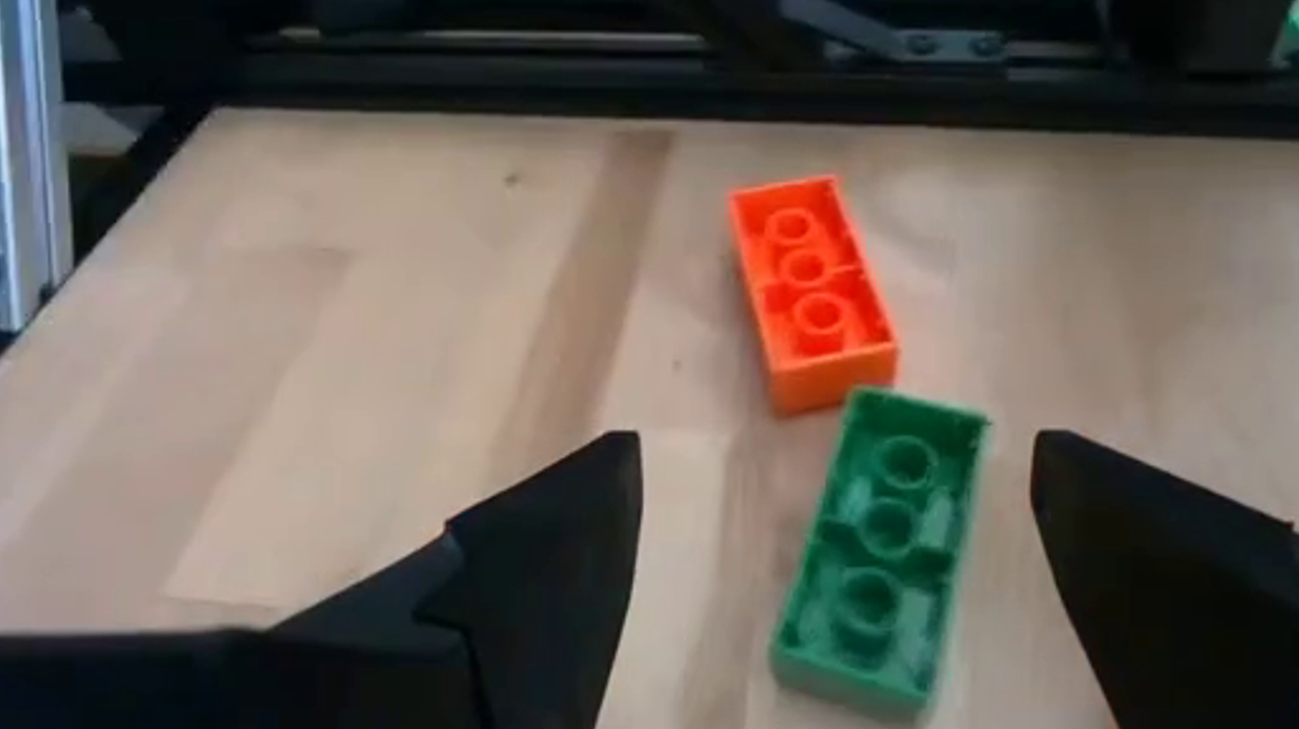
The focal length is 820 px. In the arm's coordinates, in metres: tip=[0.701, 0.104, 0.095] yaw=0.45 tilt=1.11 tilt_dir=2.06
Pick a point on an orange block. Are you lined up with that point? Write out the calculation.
Orange block: at (829, 342)
Spot straight below the gripper: (853, 660)
Error right in the image ≈ -0.002 m
Error up in the image ≈ 0.074 m
Image right, in the arm's axes = (cos(yaw), sin(yaw)) = (cos(0.45), sin(0.45)) = (0.900, 0.435)
Image up, in the arm's axes = (-sin(yaw), cos(yaw)) = (-0.435, 0.900)
Move = error right × image right + error up × image up = -0.002 × (0.900, 0.435) + 0.074 × (-0.435, 0.900) = (-0.034, 0.066) m
Target = tip + move = (0.701, 0.104) + (-0.034, 0.066) = (0.667, 0.170) m
Length of the move = √((-0.034)² + 0.066²) = 0.074 m
Lined up (within 0.02 m)? 0.074 ≥ 0.02, so no
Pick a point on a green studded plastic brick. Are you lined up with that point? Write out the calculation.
Green studded plastic brick: at (862, 631)
Spot straight below the gripper: (853, 660)
Error right in the image ≈ 0.001 m
Error up in the image ≈ 0.004 m
Image right, in the arm's axes = (cos(yaw), sin(yaw)) = (cos(0.45), sin(0.45)) = (0.900, 0.435)
Image up, in the arm's axes = (-sin(yaw), cos(yaw)) = (-0.435, 0.900)
Move = error right × image right + error up × image up = 0.001 × (0.900, 0.435) + 0.004 × (-0.435, 0.900) = (-0.001, 0.004) m
Target = tip + move = (0.701, 0.104) + (-0.001, 0.004) = (0.700, 0.108) m
Length of the move = √((-0.001)² + 0.004²) = 0.004 m
Lined up (within 0.02 m)? 0.004 < 0.02, so yes
